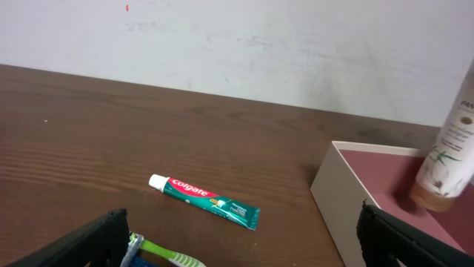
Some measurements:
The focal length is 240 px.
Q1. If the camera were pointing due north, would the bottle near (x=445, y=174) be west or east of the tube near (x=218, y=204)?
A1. East

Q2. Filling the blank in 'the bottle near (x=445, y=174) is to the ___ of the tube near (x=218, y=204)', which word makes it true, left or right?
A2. Right

